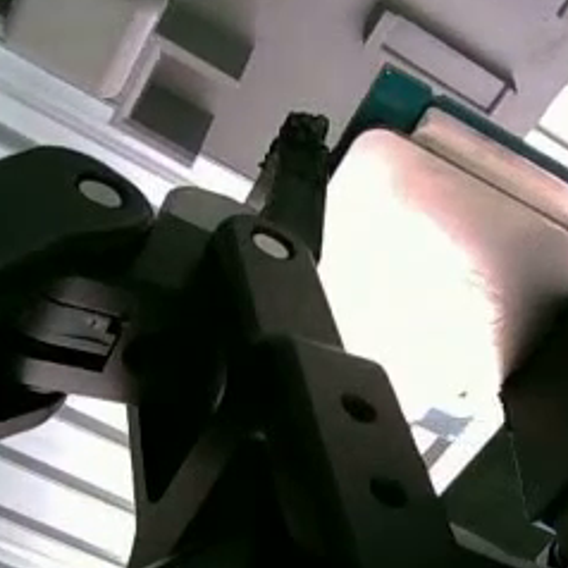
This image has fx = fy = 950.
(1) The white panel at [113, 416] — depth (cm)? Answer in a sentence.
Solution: It's about 46.1 cm away.
